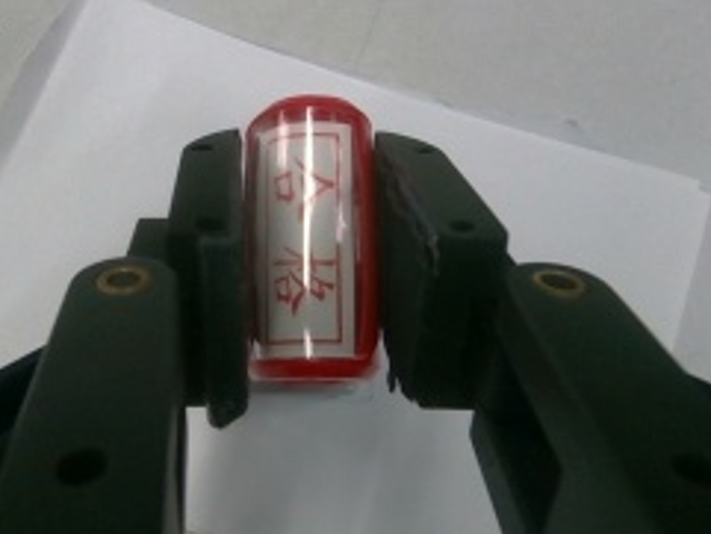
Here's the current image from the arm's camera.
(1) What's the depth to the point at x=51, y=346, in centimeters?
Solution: 6.4 cm
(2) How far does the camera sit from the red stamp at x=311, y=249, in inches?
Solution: 4.0 in
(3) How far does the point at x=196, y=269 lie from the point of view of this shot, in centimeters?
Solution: 8.3 cm
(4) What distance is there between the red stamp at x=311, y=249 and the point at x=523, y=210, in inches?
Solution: 2.7 in
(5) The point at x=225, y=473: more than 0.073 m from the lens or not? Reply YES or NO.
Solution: YES
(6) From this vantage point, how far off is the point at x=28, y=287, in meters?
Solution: 0.129 m
